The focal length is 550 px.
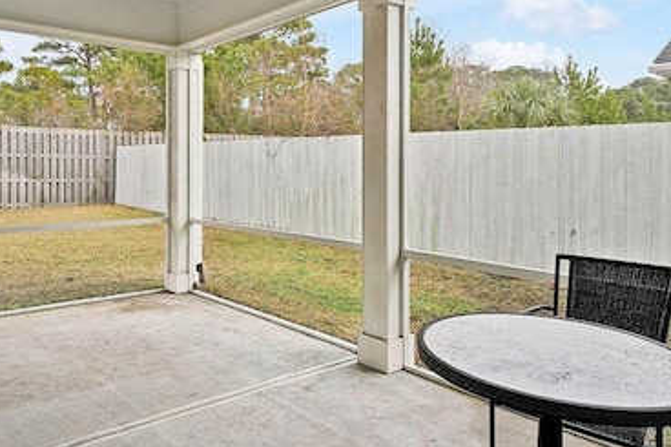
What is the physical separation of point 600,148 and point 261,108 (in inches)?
114

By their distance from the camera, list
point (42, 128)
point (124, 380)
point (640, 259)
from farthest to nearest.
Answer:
point (42, 128) > point (124, 380) > point (640, 259)

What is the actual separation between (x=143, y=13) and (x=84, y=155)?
1.45 metres

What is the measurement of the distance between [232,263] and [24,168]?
6.89 feet

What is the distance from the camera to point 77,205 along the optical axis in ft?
16.1

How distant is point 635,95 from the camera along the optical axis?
8.73ft

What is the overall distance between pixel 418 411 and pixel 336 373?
65 cm

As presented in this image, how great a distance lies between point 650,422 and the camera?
1.38 m

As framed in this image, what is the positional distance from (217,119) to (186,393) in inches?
116

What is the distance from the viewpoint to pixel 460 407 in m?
3.04

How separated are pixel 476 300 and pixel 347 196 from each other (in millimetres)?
1091

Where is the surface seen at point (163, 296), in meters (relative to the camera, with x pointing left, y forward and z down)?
(1.68, 5.22, 0.70)

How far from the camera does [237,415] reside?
284 cm

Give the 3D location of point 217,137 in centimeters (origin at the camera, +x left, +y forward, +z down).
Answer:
(116, 522, -84)

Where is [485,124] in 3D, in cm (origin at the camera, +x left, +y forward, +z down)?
(-84, 320, -57)

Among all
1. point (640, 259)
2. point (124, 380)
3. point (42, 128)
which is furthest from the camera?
point (42, 128)

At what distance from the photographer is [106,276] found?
5383 mm

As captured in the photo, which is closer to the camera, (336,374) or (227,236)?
(336,374)

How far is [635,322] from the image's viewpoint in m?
2.28

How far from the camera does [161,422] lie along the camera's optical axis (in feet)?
8.90

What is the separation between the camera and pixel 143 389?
10.1 feet

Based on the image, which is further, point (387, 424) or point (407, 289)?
point (407, 289)
